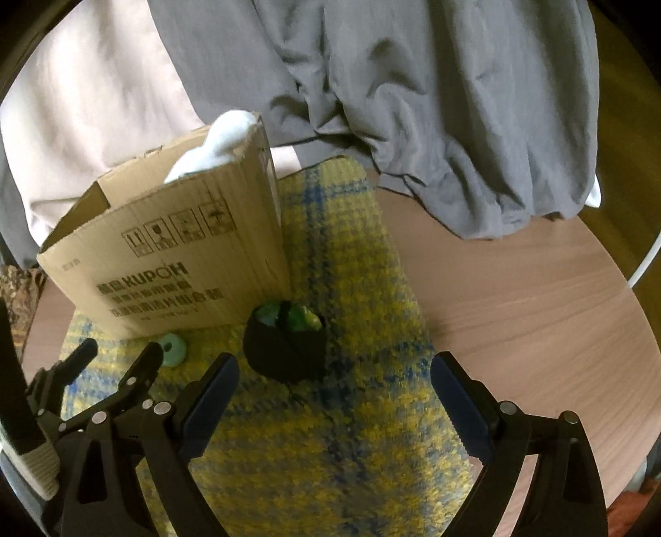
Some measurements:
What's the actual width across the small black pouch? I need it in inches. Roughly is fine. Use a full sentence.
The span of the small black pouch from edge to edge is 2 inches.

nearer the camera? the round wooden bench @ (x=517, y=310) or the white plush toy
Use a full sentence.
Looking at the round wooden bench and the white plush toy, the camera sits closer to the white plush toy.

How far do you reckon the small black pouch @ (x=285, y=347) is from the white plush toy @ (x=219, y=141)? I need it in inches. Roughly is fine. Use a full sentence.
The distance separating the small black pouch and the white plush toy is roughly 6 inches.

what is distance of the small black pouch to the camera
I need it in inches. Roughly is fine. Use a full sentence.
The estimated depth of the small black pouch from the camera is 6 inches.

